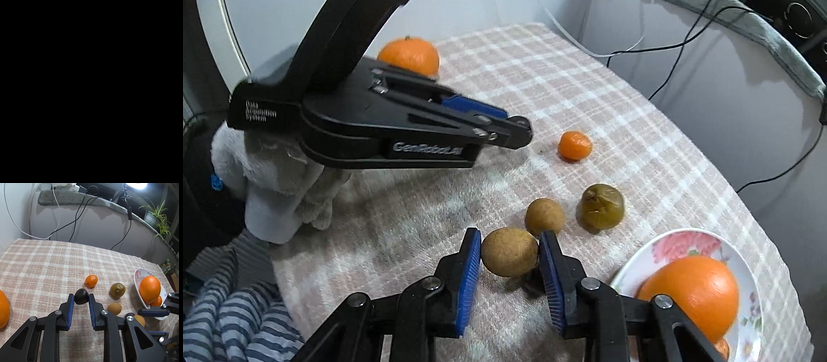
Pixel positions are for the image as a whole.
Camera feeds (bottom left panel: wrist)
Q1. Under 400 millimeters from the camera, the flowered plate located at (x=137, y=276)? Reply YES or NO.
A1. YES

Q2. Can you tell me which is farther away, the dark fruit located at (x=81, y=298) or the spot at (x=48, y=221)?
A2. spot at (x=48, y=221)

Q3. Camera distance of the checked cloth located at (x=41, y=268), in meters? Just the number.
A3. 0.167

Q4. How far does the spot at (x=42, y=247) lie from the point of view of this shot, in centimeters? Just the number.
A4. 21.7

